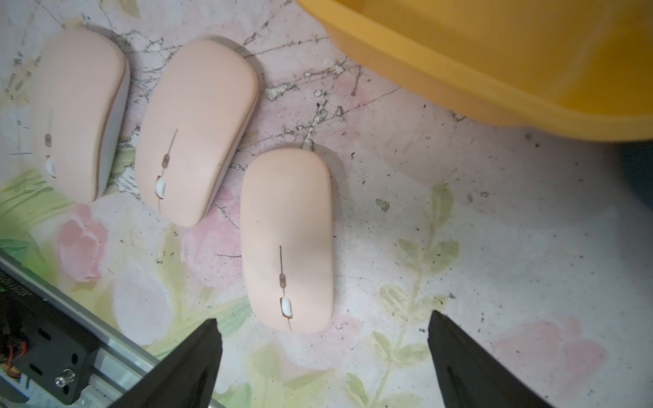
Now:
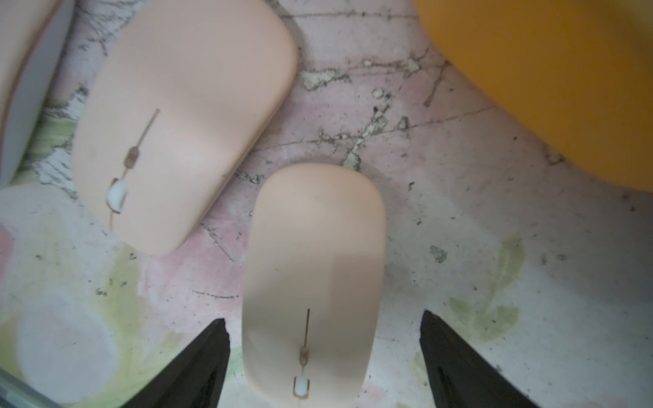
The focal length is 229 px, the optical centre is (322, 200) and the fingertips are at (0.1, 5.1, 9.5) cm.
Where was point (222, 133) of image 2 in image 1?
[214, 137]
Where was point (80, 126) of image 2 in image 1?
[138, 150]
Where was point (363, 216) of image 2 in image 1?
[312, 179]
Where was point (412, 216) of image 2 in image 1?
[357, 178]
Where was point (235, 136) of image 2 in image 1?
[222, 139]
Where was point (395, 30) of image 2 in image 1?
[323, 48]
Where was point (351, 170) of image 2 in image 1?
[307, 150]
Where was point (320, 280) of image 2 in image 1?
[286, 226]
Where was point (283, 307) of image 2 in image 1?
[264, 248]
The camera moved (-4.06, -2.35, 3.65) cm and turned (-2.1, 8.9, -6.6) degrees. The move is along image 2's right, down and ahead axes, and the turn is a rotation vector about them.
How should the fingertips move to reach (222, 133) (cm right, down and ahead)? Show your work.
In image 1: (214, 137)
Lens distortion: small
Without the rotation = (214, 137) rotated by (2.1, -8.9, 6.6) degrees = (175, 106)
Disparity in x = 175 - 222 = -47 px
Pixels from centre = 175 - 322 = -147 px
Depth = (focal length × move right - pixels from centre × move ahead) / disparity = (229 × (-4.06) - (-147) × 3.65) / (-47) = (-929.74 - (-536.55)) / (-47) = -393.19 / (-47) = 8.4 cm
Right of the camera ≈ -3.7 cm
Down from the camera ≈ -2.3 cm
From the fingertips = (right, down, depth) - fingertips = (-3.7, -2.3, 8.4) - (0.1, 5.1, 9.5) = (-3.8, -7.4, -1.1) cm
Would closing now pinch that exact spot? no
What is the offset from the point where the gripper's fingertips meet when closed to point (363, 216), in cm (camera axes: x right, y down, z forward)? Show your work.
In image 1: (312, 179)
Lens distortion: small
Without the rotation = (312, 179) rotated by (2.1, -8.9, 6.6) degrees = (279, 167)
Disparity in x = 279 - 363 = -84 px
Pixels from centre = 279 - 322 = -43 px
Depth = (focal length × move right - pixels from centre × move ahead) / disparity = (229 × (-4.06) - (-43) × 3.65) / (-84) = (-929.74 - (-156.95)) / (-84) = -772.79 / (-84) = 9.2 cm
Right of the camera = (x - centre x) × depth / focal length = (363 - 322) × 9.2 / 229 = 1.6 cm
Down from the camera = (y - centre y) × depth / focal length = (216 - 200) × 9.2 / 229 = 0.6 cm
From the fingertips = (right, down, depth) - fingertips = (1.6, 0.6, 9.2) - (0.1, 5.1, 9.5) = (1.5, -4.5, -0.3) cm
Would closing now pinch that exact spot? no
